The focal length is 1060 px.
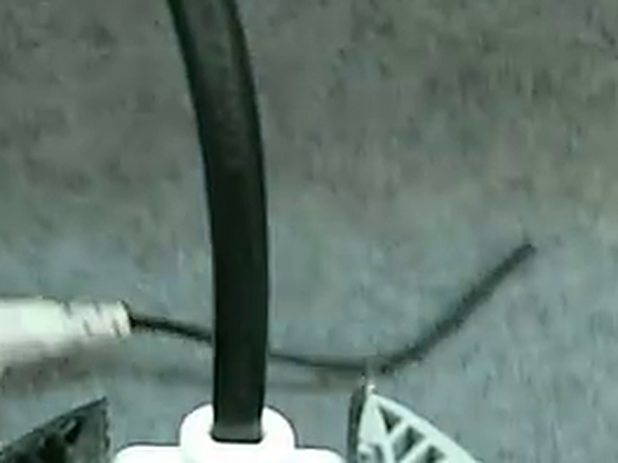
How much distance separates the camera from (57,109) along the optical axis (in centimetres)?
32.4

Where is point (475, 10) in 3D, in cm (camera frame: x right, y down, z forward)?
(5.3, -7.1, 35.7)

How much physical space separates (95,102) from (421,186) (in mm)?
104

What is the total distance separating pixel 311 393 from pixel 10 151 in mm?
117

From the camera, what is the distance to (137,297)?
30.3 centimetres

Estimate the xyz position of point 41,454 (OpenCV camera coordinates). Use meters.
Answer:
(-0.031, 0.026, 0.119)

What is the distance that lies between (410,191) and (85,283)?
0.102 meters

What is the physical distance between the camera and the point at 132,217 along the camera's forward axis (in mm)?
313

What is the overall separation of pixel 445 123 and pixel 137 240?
4.09 inches

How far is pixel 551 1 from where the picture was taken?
36.3cm

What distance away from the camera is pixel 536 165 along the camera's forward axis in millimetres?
338

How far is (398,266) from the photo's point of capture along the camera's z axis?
12.54 inches

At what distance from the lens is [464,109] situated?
34.3 cm

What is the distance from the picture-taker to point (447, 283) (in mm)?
318

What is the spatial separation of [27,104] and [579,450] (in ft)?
0.627

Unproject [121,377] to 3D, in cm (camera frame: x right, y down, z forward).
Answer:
(-5.2, 4.1, 29.1)

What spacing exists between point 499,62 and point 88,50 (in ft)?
0.429

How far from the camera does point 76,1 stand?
0.336m
